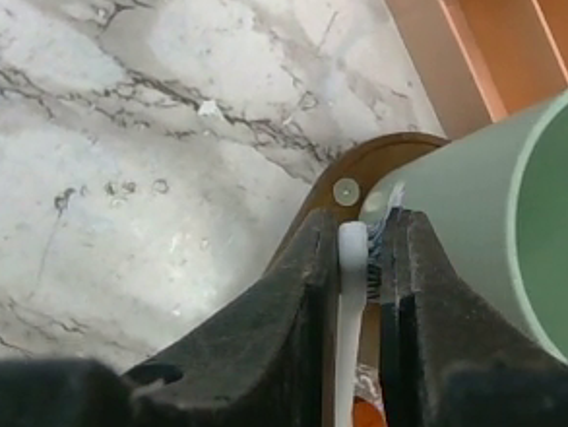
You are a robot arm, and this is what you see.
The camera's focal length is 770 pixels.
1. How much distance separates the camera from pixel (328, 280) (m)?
~0.107 meters
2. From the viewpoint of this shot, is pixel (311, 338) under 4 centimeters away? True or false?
false
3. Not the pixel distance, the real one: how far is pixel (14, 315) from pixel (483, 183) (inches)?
~7.2 inches
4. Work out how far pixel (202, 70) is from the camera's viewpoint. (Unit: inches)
~12.5 inches
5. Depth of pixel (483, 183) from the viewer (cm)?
~19.9 centimeters
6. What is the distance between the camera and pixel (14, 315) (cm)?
~29.6 centimeters
